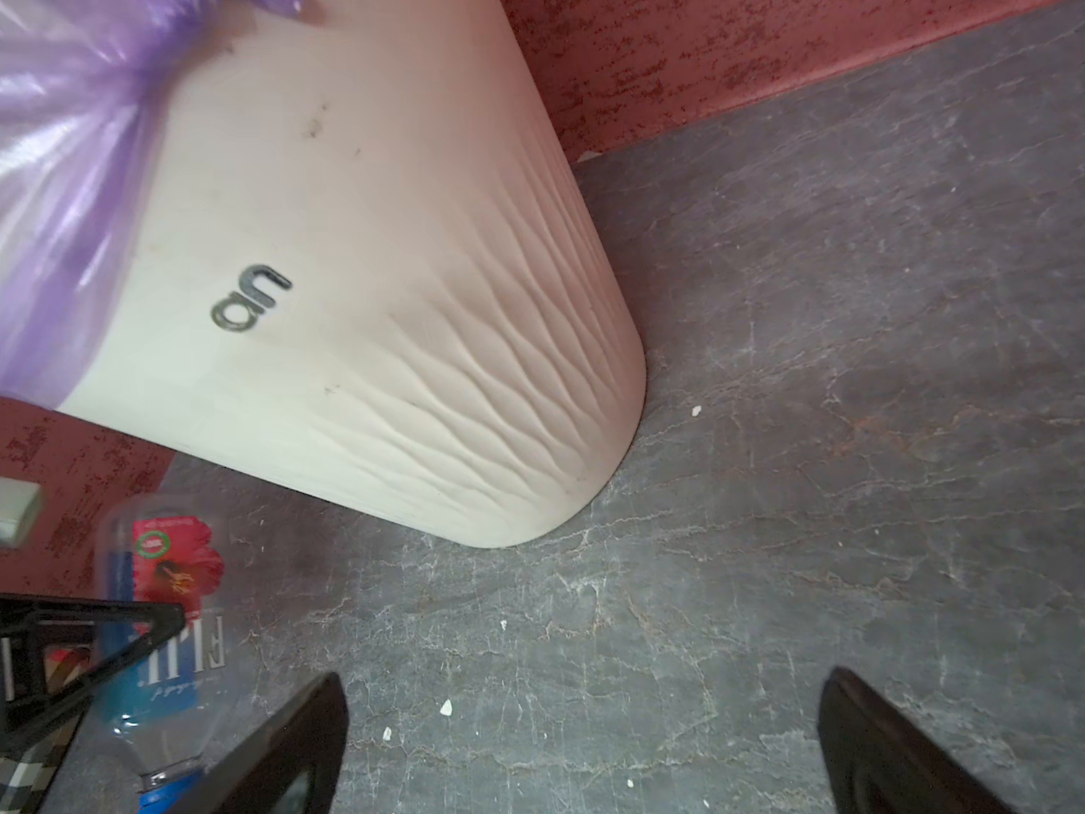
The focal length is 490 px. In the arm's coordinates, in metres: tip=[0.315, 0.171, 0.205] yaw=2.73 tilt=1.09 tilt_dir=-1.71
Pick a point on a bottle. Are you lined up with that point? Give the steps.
Bottle: at (152, 556)
Where the gripper would land, going straight down: (749, 724)
Offset right in the image ≈ -0.311 m
Offset up in the image ≈ 0.087 m
Image right, in the arm's axes = (cos(yaw), sin(yaw)) = (cos(2.73), sin(2.73)) = (-0.916, 0.400)
Image up, in the arm's axes = (-sin(yaw), cos(yaw)) = (-0.400, -0.916)
Move = offset right × image right + offset up × image up = -0.311 × (-0.916, 0.400) + 0.087 × (-0.400, -0.916) = (0.250, -0.204) m
New position = tip + move = (0.315, 0.171) + (0.250, -0.204) = (0.565, -0.033) m
Length of the move = √(0.250² + (-0.204)²) = 0.323 m
Lined up (within 0.02 m)? 0.323 ≥ 0.02, so no
